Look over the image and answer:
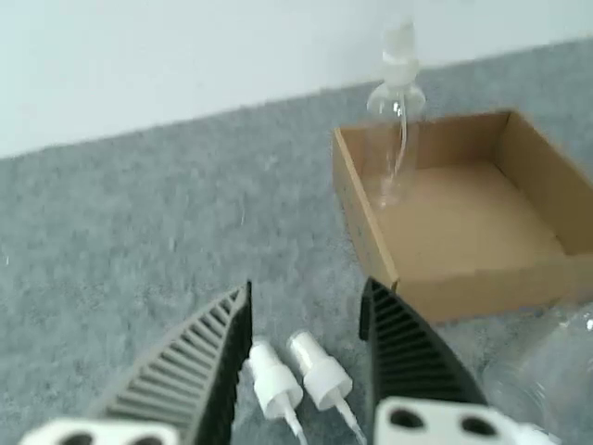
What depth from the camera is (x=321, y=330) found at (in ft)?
1.00

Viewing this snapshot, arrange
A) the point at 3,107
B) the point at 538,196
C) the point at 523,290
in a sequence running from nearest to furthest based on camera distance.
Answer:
the point at 523,290 → the point at 538,196 → the point at 3,107

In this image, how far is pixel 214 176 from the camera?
1.448 ft

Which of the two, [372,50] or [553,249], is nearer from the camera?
[553,249]

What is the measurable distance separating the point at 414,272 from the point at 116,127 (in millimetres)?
403

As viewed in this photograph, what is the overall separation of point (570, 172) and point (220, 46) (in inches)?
14.89

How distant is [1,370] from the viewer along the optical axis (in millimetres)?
303

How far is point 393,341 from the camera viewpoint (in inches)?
3.91

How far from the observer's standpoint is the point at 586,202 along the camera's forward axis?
1.002ft

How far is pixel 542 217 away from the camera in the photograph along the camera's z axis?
35.6 cm

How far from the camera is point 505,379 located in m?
0.25

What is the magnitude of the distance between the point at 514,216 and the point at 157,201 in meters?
0.33

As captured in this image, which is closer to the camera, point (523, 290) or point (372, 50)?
point (523, 290)

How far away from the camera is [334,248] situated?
35.9 cm

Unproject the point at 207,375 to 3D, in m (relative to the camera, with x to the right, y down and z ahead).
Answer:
(-0.019, 0.031, 0.088)

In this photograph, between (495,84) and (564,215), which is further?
(495,84)

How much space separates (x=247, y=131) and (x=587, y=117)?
1.248 ft

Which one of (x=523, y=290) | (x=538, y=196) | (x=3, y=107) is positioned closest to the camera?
(x=523, y=290)

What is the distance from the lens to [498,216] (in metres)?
0.36

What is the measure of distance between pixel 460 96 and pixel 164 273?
399mm

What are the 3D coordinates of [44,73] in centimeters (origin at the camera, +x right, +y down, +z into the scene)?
(-27.8, -17.0, 46.5)

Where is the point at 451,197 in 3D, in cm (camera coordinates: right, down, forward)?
(14.4, -2.7, 38.5)

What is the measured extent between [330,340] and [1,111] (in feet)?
1.49
